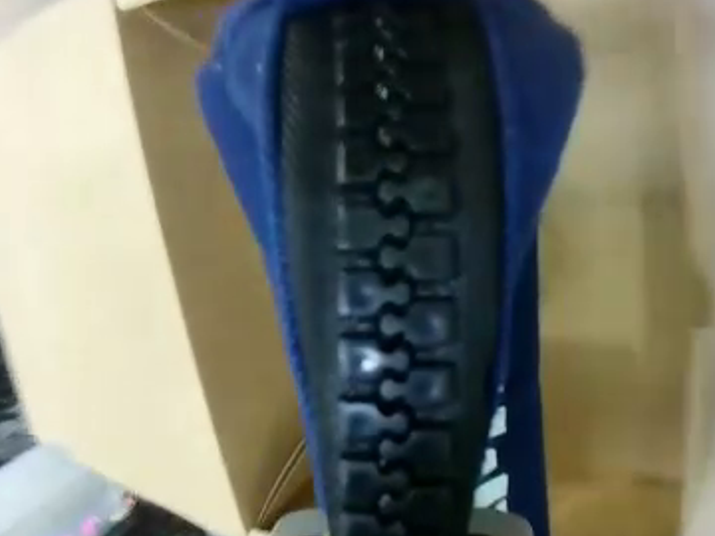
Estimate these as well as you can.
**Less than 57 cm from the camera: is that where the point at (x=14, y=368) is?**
yep

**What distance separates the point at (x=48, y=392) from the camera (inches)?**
14.9 in

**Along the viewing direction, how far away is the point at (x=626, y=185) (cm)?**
25.1 cm

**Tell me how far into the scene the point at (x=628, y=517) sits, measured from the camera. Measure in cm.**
26.6 cm

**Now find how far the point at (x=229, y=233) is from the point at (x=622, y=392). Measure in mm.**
173 mm

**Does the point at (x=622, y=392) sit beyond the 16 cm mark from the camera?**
yep

